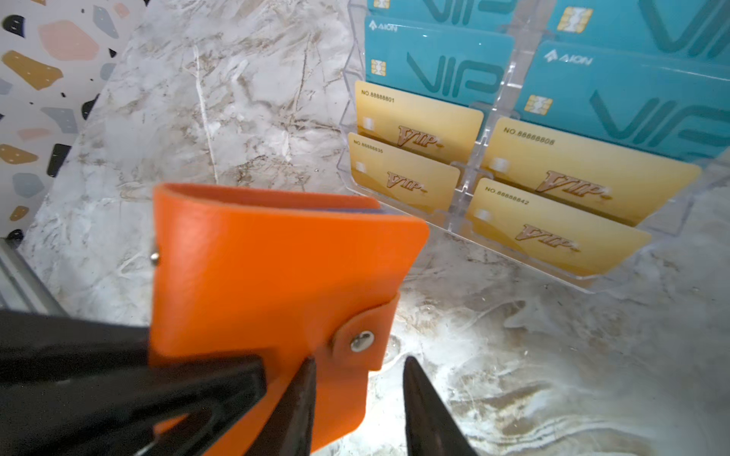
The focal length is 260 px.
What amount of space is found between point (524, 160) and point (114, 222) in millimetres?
450

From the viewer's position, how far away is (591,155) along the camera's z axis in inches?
5.06

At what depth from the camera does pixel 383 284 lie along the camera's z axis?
0.085 m

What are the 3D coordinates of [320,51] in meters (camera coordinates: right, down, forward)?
(-0.043, -0.178, 0.278)

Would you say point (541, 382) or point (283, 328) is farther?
point (541, 382)

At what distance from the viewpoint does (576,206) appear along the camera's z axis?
0.485 feet

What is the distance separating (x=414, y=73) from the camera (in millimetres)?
159

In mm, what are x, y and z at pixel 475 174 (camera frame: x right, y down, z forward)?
(74, -31, 165)

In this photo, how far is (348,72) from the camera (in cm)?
26.0

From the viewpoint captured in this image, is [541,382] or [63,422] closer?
[63,422]

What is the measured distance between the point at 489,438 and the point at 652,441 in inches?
3.47

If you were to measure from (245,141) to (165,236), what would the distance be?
263mm

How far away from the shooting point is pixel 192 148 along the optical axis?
310 mm

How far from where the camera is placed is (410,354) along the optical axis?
196 mm

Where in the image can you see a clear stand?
[466, 174]

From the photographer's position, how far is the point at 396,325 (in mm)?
203

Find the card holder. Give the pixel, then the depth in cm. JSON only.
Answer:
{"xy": [276, 268], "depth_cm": 6.6}

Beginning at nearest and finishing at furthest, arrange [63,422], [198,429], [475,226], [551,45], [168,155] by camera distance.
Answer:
[63,422] → [198,429] → [551,45] → [475,226] → [168,155]

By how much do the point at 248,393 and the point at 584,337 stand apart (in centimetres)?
20.3
